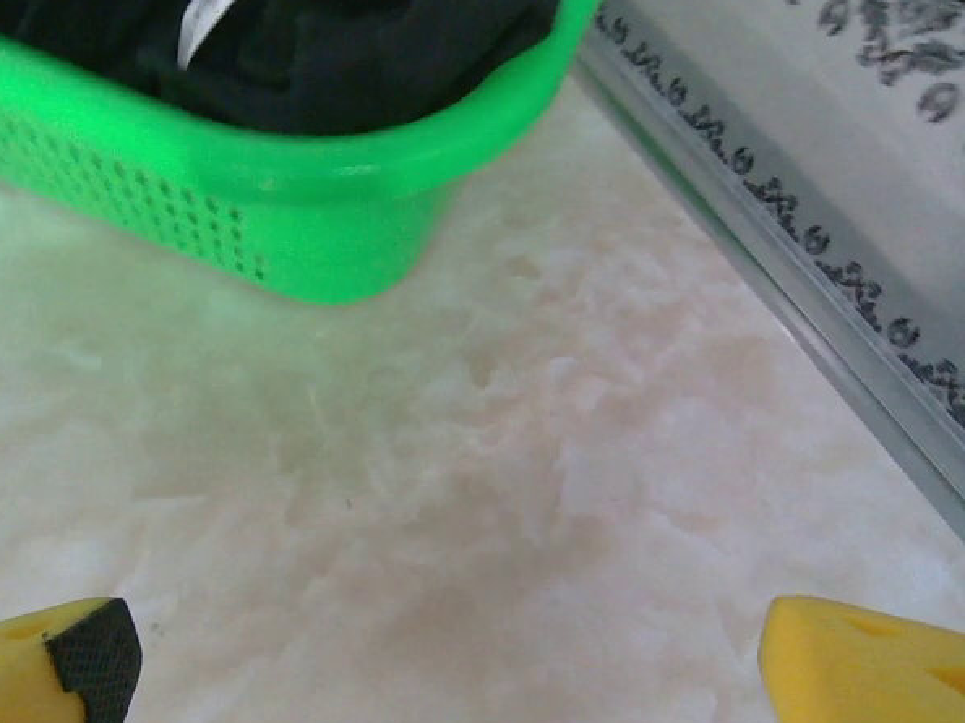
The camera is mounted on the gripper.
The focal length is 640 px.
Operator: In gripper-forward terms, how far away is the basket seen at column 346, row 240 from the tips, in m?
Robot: ~0.114 m
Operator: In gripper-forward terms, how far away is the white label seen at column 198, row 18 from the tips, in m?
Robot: ~0.152 m
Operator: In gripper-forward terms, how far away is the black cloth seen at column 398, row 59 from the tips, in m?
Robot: ~0.094 m
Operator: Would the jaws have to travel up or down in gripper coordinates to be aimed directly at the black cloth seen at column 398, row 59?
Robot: up
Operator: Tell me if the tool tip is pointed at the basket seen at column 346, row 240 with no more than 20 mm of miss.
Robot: no
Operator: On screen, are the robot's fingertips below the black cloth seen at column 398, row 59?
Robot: yes
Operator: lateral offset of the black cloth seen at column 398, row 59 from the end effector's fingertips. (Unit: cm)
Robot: 1.1 cm left
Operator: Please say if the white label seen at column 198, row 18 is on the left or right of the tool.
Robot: left
